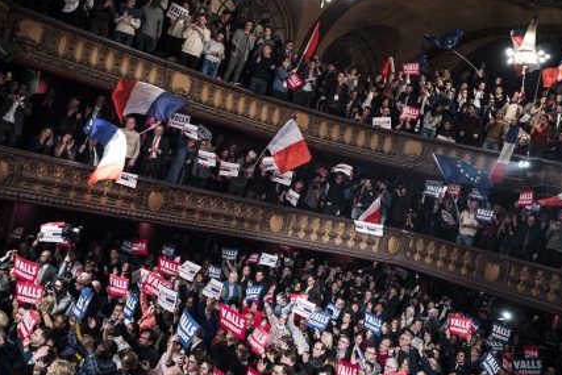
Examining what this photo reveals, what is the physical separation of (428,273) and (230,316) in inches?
388

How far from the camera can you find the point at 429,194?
17.6 m

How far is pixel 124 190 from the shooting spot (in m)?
13.3

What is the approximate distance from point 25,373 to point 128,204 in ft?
23.5

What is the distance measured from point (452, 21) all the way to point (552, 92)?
16.1ft

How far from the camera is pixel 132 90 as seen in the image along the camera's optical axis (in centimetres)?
1127

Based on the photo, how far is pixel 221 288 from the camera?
10.7 metres

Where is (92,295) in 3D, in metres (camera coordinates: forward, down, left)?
(9.77, 1.72, 3.00)

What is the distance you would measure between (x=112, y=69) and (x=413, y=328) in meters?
8.43

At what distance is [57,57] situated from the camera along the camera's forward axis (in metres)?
12.3

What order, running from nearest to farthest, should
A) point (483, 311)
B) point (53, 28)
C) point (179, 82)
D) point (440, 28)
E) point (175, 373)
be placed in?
point (175, 373) → point (53, 28) → point (179, 82) → point (483, 311) → point (440, 28)

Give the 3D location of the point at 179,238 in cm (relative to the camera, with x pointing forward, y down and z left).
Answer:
(1616, 136, 267)

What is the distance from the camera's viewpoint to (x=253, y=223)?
15994 millimetres

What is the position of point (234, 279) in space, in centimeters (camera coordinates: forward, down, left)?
(1286, 194, 97)

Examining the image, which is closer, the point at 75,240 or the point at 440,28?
the point at 75,240

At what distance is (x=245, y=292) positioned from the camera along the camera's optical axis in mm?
12902

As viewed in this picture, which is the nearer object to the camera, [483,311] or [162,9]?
[162,9]

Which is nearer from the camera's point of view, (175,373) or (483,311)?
(175,373)

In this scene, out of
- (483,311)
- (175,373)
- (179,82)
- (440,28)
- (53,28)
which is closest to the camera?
(175,373)

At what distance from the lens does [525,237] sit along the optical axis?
15.8 meters

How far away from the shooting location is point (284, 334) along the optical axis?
985 centimetres

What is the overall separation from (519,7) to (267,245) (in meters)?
11.2

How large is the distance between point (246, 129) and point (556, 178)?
8.10 m
